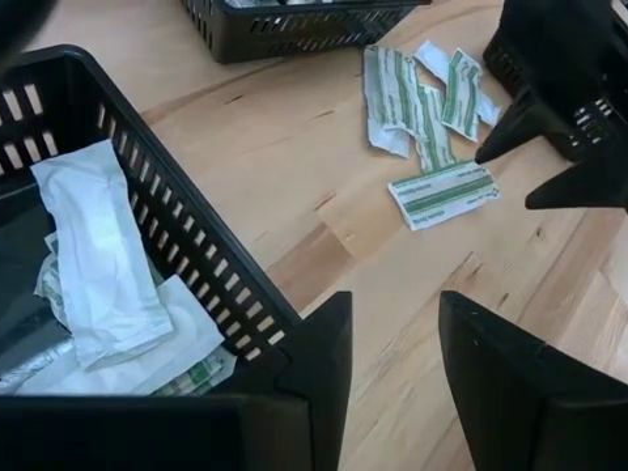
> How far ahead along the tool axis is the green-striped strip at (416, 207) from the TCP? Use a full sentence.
For the fingertips to be even with the green-striped strip at (416, 207), the arm must advance 17.2 cm.
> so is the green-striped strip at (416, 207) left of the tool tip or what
No.
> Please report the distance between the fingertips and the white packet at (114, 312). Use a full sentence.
The gap between the jaw tips and the white packet at (114, 312) is about 11.4 cm.
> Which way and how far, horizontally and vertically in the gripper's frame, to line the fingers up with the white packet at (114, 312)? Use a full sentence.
To line the gripper up with the white packet at (114, 312) in its own frame, it should move 10.3 cm to the left and 2.5 cm down.
